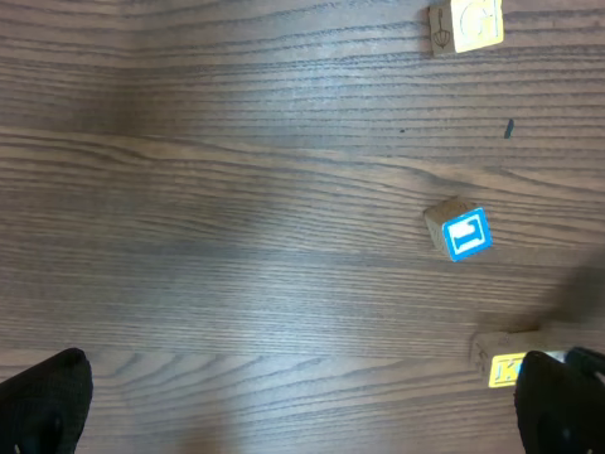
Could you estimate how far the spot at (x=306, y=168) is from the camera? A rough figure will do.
Approximately 0.28 metres.
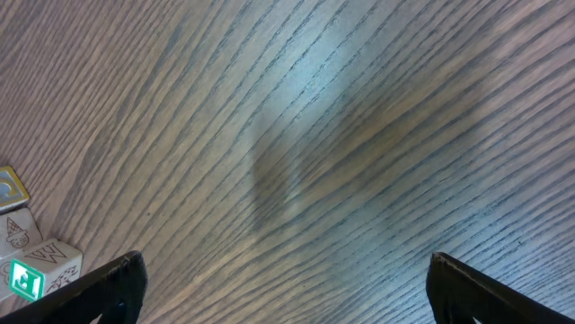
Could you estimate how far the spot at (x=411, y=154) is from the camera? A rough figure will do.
Approximately 0.16 metres.
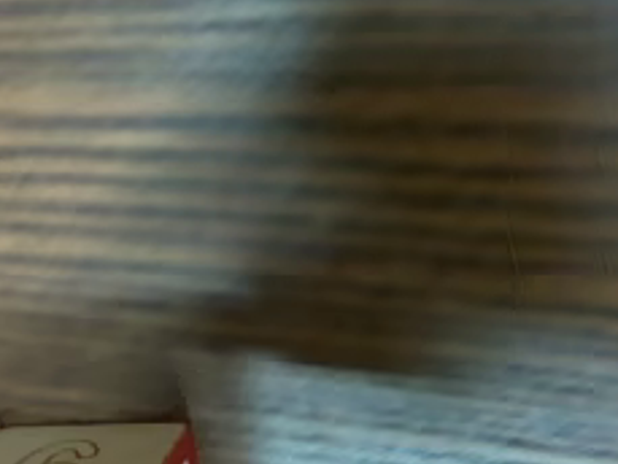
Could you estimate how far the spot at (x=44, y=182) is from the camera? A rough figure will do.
Approximately 0.12 metres.
